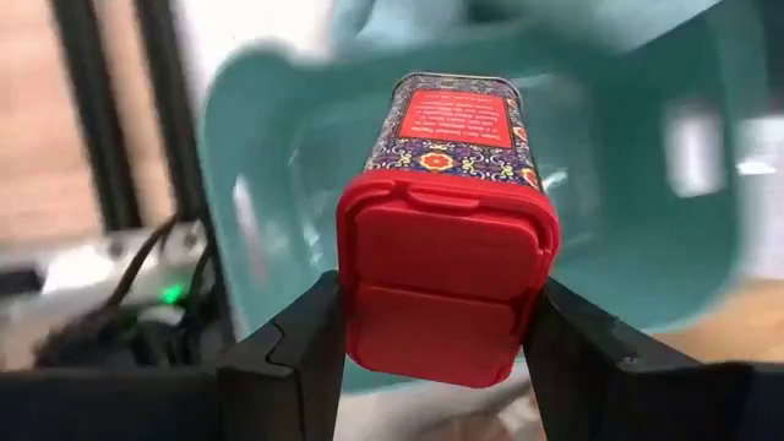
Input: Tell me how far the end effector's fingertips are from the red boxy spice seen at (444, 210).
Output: 39 millimeters
